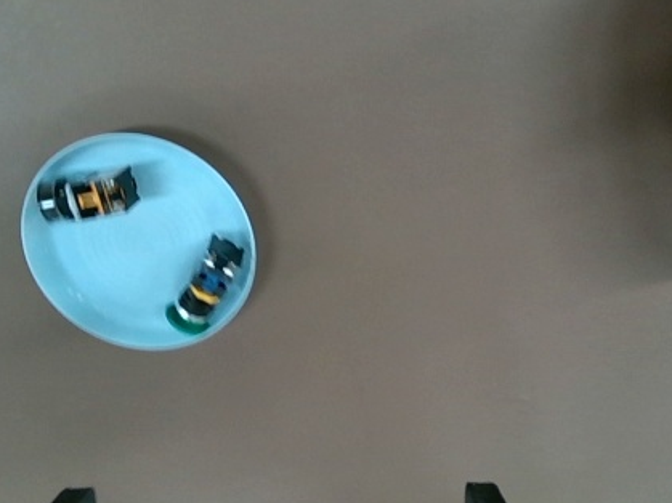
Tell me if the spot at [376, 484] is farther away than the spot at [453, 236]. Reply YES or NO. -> YES
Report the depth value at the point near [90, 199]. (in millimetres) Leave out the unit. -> 460
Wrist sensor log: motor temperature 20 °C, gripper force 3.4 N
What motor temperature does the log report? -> 20 °C
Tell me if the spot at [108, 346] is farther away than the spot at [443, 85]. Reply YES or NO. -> YES
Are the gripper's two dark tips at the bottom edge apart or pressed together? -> The two tips are spread well apart.
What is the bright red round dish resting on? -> The round dish is actually light blue, and it rests on a plain grey-brown surface.
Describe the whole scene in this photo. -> A light blue round plate sits on the left of a plain grey-brown surface, holding two small, mostly black cylindrical parts with coloured sections. Dark tips poke in at the bottom edge, and a soft shadow falls in the upper right. The rest of the surface is bare.
